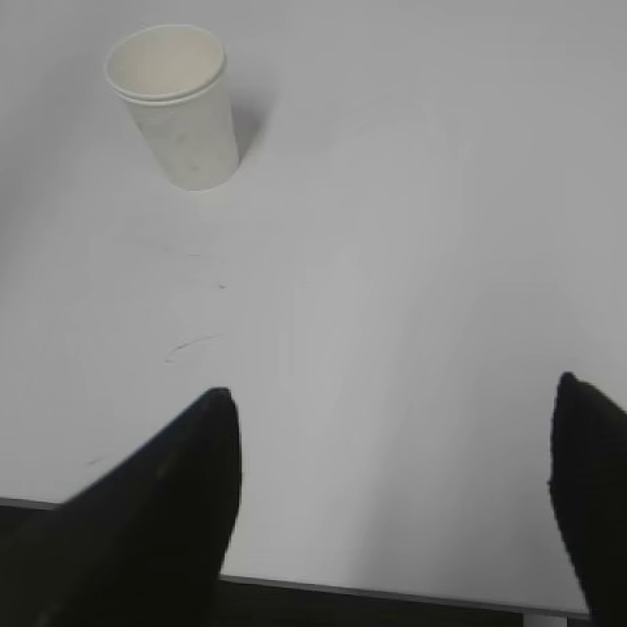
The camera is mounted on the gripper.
For the cup seen at (165, 71), the width is 63 mm.
The 3D distance between the faint dark scratch seen at (205, 338) and the cup seen at (165, 71) comes to 185 mm.
